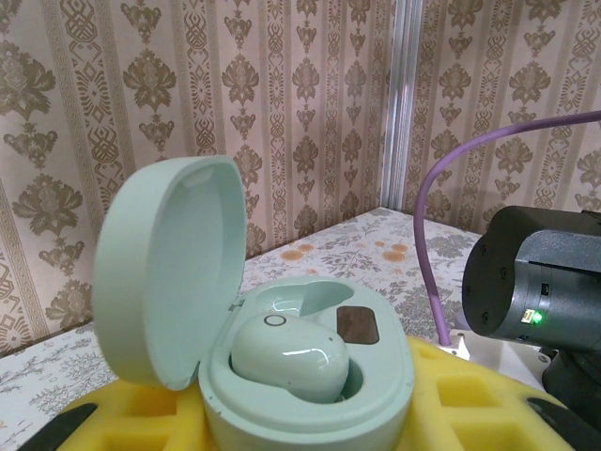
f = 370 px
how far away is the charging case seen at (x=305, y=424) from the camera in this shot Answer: 51 millimeters
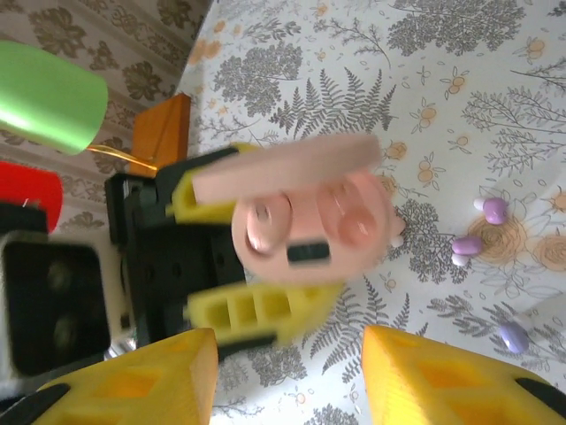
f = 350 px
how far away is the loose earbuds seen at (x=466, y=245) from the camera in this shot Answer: 271 millimeters
